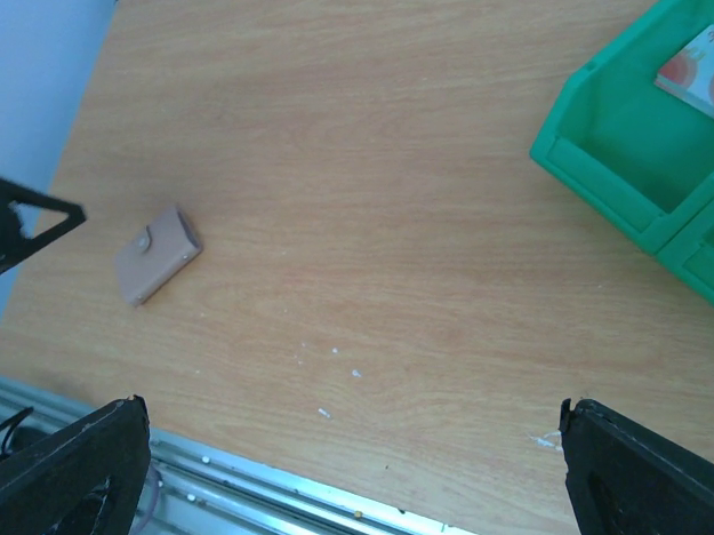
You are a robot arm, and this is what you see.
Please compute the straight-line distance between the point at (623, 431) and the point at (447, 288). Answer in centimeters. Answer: About 31.2 cm apart.
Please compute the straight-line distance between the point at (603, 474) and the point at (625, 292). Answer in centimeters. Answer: About 29.8 cm apart.
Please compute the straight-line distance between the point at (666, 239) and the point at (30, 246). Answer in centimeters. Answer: About 44.9 cm apart.
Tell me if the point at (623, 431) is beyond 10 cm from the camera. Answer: No.
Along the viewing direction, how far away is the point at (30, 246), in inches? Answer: 13.0 in, roughly.
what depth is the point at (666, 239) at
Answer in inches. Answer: Somewhere near 11.6 in.
